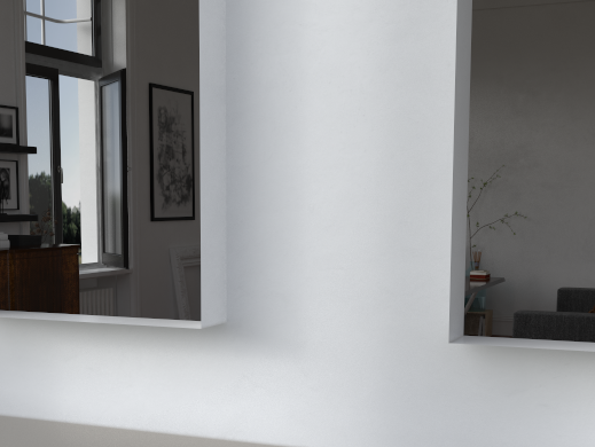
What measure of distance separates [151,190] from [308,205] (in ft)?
16.0

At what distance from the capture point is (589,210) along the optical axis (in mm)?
11406

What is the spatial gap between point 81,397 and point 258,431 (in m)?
1.13

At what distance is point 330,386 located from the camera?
5222 mm

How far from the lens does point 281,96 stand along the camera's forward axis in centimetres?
530

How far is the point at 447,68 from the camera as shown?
4.98 meters

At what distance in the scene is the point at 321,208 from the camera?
5.23 m

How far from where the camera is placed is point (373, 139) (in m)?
5.12

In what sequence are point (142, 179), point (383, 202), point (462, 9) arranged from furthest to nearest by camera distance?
point (142, 179)
point (383, 202)
point (462, 9)

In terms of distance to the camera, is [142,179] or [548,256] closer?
[142,179]

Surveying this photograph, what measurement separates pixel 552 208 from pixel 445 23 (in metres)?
6.96

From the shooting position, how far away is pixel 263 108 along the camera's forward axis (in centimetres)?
534

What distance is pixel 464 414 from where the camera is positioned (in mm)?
4964

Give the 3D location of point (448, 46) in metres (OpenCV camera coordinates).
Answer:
(0.71, -0.83, 4.97)

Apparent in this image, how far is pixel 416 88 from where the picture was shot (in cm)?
503

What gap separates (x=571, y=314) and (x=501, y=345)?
3651mm

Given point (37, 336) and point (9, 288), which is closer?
point (37, 336)

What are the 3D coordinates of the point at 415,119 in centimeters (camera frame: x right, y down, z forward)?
(57, -49, 504)

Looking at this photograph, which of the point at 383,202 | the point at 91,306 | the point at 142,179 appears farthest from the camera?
the point at 142,179

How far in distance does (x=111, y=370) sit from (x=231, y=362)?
76 cm

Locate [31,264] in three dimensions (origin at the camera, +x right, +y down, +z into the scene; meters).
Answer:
(-1.85, 0.28, 7.00)

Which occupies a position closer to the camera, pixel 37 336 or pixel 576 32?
pixel 37 336

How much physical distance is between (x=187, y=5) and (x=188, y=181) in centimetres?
178
